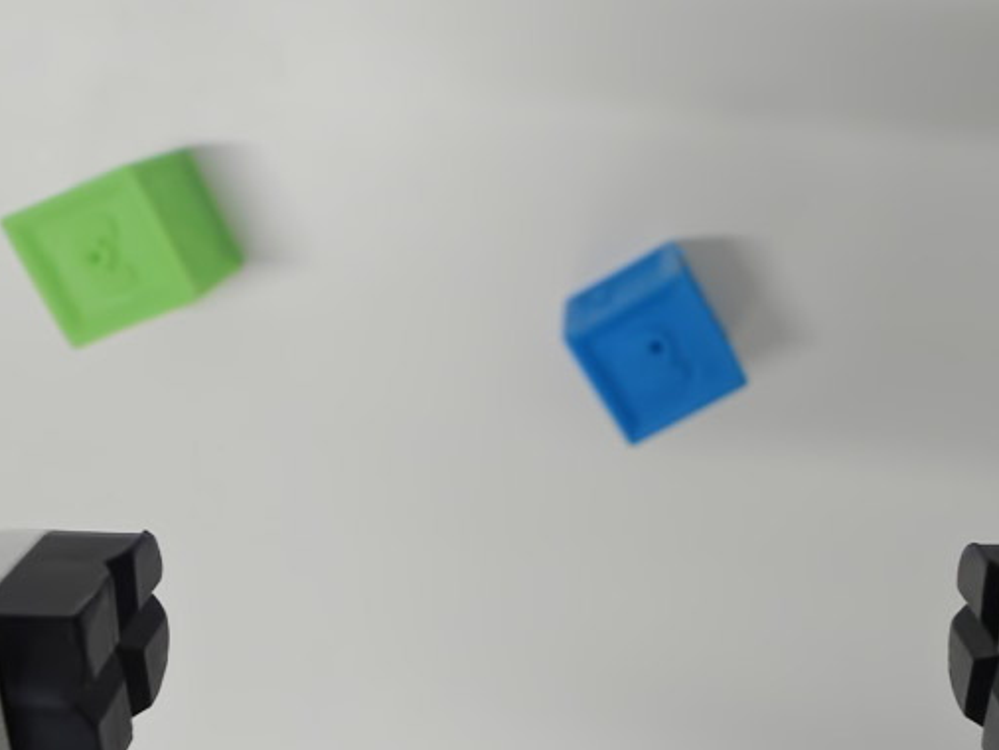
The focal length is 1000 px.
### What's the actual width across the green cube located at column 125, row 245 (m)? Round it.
0.05 m

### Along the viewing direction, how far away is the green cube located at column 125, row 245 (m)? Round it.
0.38 m

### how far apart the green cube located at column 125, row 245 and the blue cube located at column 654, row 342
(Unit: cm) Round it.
20 cm

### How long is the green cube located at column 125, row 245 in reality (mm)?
76 mm

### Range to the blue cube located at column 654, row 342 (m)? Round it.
0.39 m

